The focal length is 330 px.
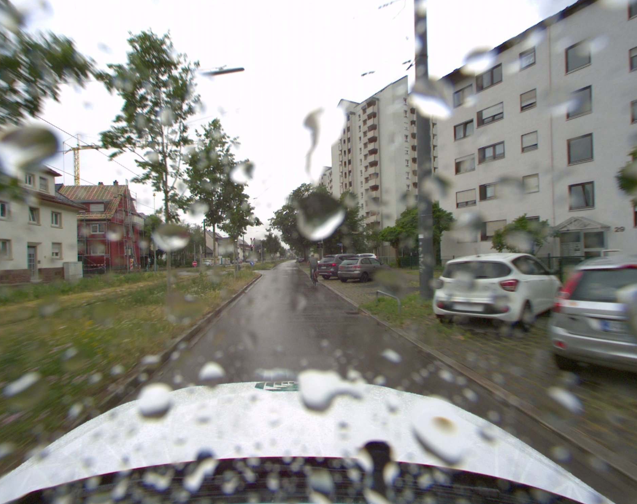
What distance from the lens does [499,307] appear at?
6.63 meters

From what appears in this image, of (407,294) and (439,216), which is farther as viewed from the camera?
(439,216)

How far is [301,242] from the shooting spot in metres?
62.4

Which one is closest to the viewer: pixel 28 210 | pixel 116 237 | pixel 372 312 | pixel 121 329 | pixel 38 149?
pixel 38 149

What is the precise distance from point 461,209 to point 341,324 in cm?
2415

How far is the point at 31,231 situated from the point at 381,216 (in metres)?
62.3

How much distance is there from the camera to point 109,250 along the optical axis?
126ft

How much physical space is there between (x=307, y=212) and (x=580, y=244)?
40.6m

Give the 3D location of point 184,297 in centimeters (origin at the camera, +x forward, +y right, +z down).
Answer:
(938, -404, 136)

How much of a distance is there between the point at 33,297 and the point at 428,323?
15.6 meters

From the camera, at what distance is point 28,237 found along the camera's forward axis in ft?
76.0

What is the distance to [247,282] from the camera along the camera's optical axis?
1800cm

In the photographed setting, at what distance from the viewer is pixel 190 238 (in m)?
69.7

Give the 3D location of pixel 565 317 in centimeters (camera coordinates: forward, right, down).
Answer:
(429, 288, 77)

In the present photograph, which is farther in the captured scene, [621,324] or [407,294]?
[407,294]

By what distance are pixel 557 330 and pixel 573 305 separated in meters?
0.35

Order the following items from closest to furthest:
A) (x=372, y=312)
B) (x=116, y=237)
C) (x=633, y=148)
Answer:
(x=372, y=312) → (x=633, y=148) → (x=116, y=237)

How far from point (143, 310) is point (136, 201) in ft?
148

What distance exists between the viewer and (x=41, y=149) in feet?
9.35

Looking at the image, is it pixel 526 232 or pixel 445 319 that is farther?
pixel 526 232

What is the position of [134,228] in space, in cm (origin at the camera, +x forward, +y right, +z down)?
(4701, -2826, -356)

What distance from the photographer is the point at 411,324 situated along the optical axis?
24.7ft

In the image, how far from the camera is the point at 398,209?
234 ft
